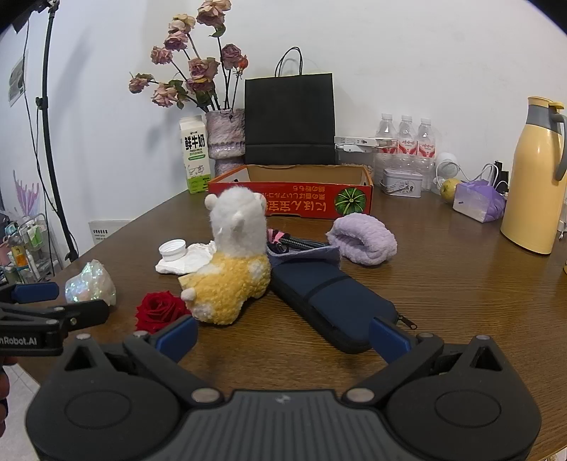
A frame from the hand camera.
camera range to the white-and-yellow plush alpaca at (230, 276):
238 millimetres.
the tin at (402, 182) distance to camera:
634 millimetres.
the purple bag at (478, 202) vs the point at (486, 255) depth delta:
126 millimetres.
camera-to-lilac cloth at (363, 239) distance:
321 millimetres.
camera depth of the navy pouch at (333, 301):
233 millimetres.
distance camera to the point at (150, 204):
991 millimetres.
